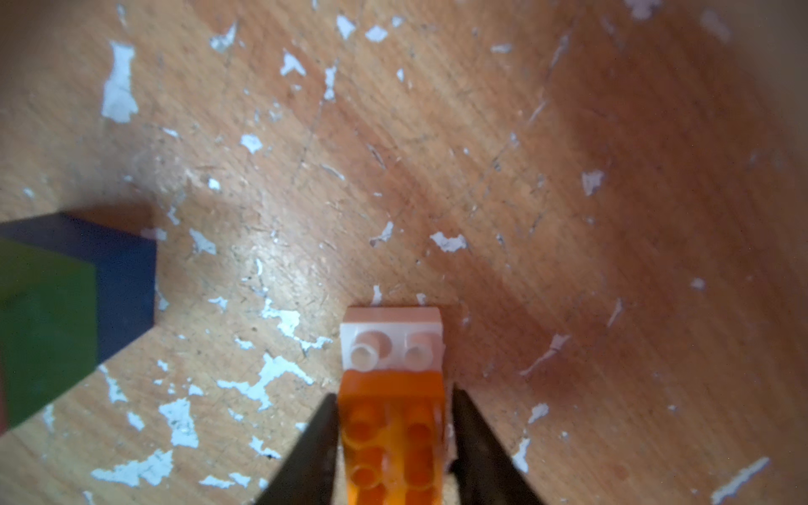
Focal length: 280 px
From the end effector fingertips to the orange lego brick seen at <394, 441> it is 1.2 centimetres.
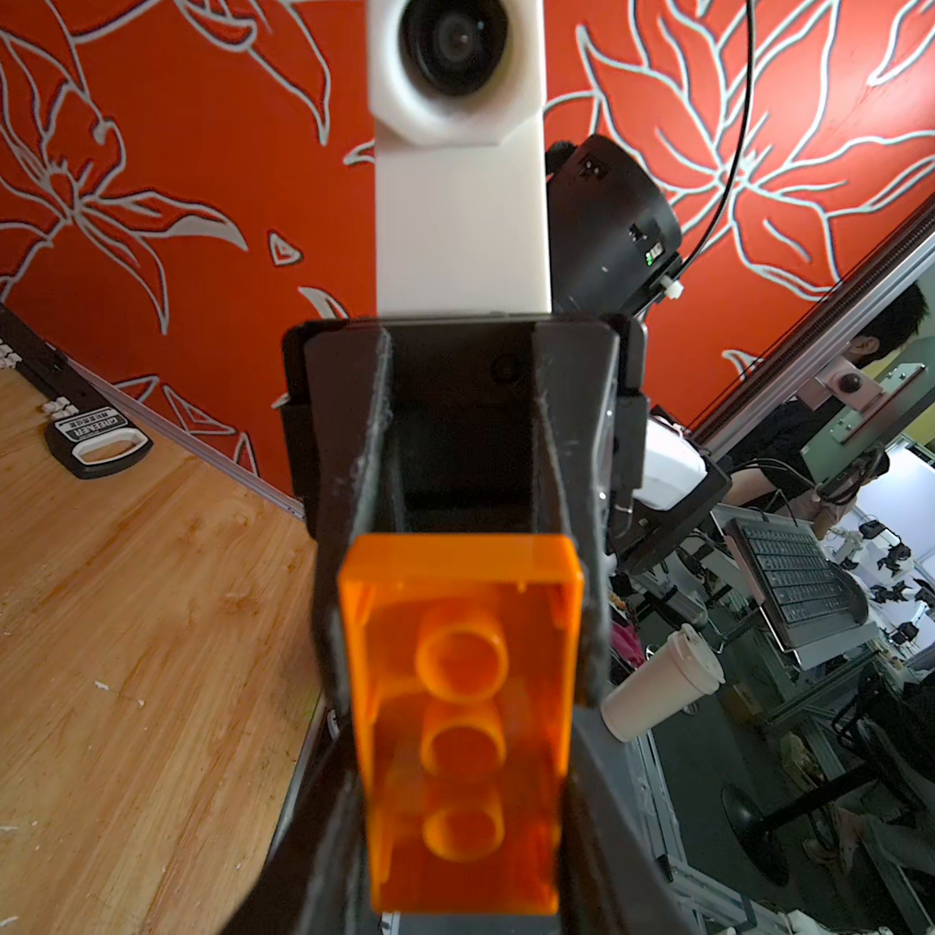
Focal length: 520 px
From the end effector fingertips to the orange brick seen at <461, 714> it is 2.5 centimetres.
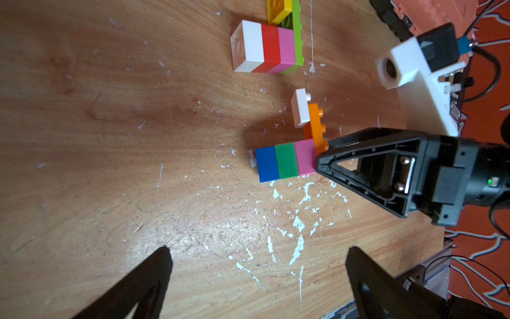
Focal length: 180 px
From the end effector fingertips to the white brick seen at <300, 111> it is 13.0 centimetres.
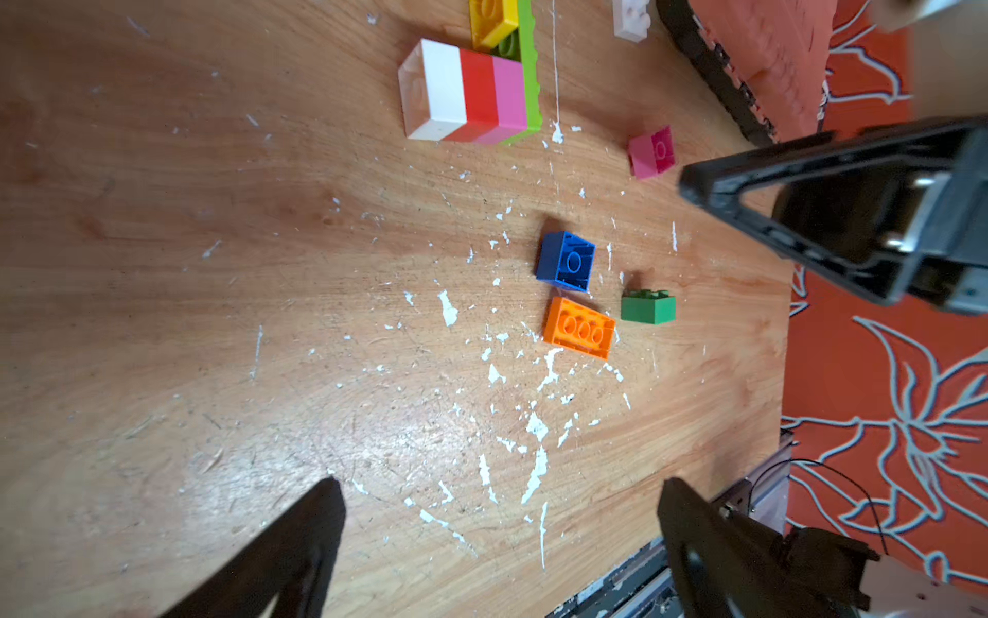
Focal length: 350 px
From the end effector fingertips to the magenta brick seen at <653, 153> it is 26.4 centimetres.
